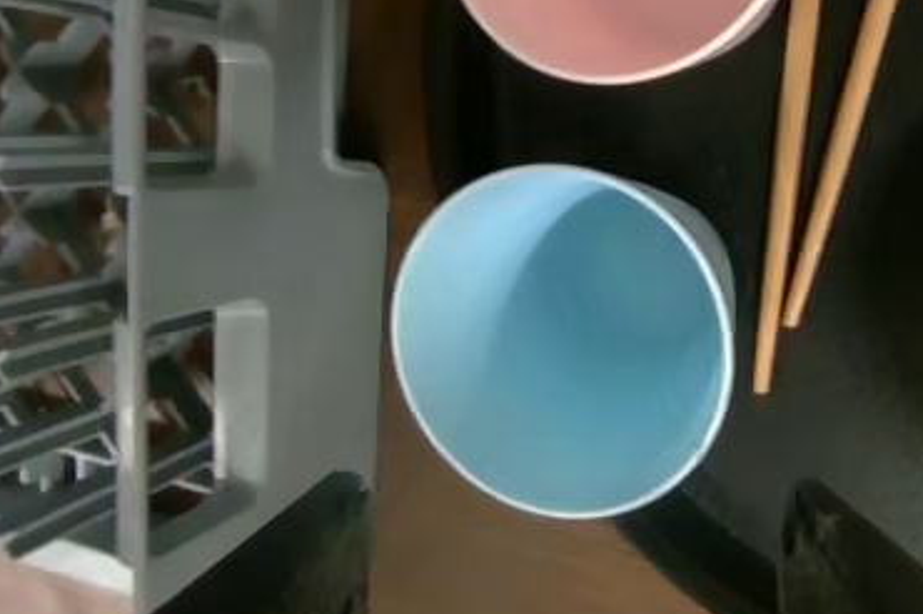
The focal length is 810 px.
chopsticks pixel - (866, 63)
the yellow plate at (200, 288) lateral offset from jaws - not in view
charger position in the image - no charger visible
